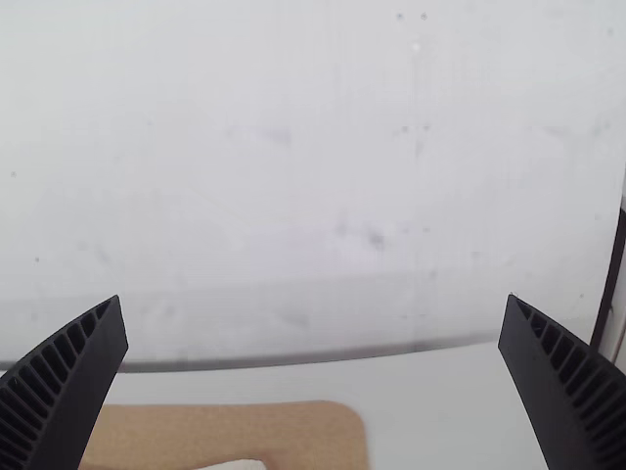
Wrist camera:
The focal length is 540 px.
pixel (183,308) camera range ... 812 mm
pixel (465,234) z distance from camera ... 756 mm
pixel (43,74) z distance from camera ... 606 mm
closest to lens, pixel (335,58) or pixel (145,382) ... pixel (145,382)
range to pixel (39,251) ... 748 mm
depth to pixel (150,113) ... 649 mm
